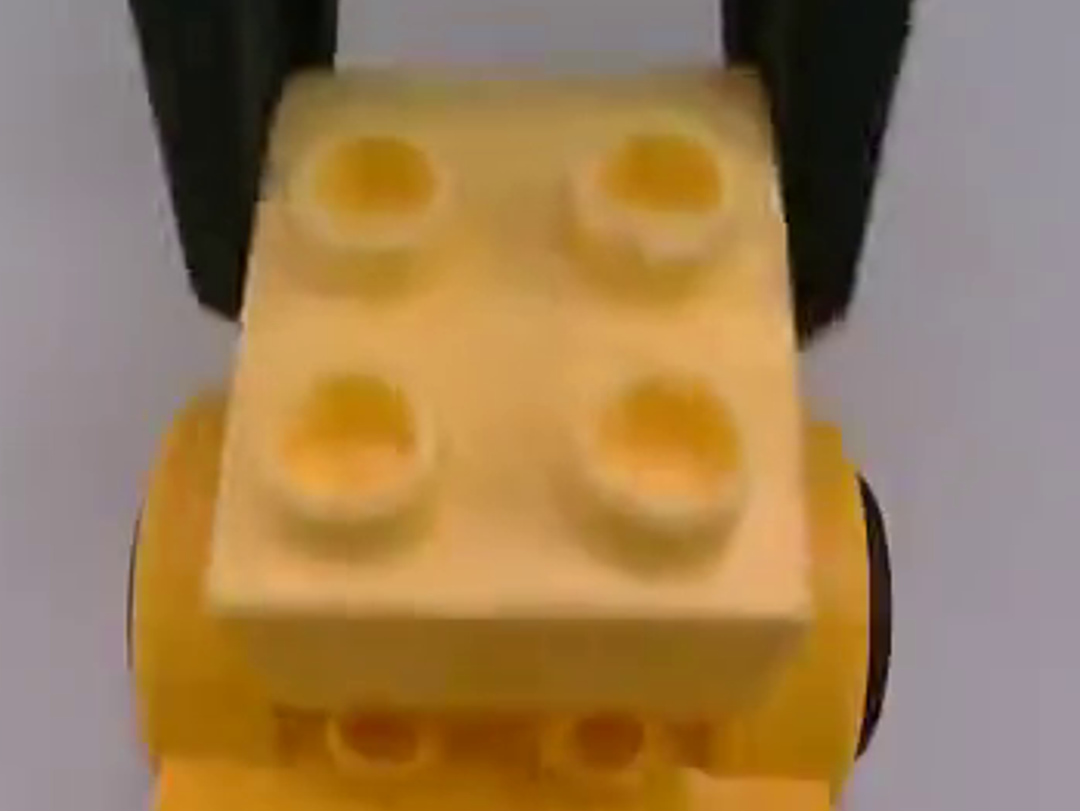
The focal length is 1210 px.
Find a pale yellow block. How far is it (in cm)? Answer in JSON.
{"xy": [512, 487], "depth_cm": 6.5}
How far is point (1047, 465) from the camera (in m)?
0.13
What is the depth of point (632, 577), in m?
0.06
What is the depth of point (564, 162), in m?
0.07
